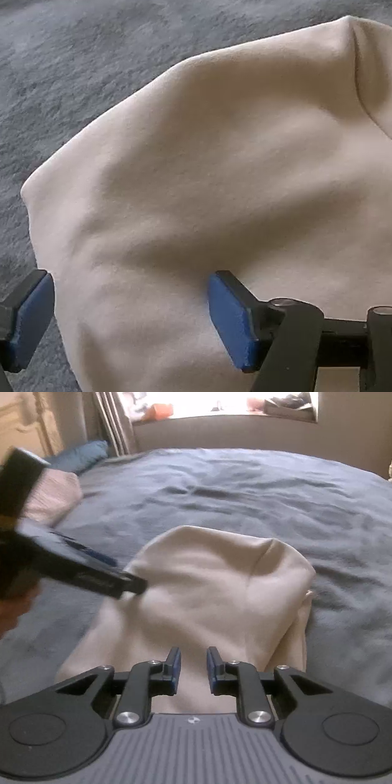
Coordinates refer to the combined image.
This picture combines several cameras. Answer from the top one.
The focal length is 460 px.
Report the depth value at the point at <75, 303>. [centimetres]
16.4 centimetres or so.
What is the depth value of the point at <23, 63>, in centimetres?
Roughly 27.3 centimetres from the viewpoint.
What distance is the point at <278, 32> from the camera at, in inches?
12.1 inches, roughly.
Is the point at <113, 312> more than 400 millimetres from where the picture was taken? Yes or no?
No.
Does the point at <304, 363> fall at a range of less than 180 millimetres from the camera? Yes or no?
Yes.
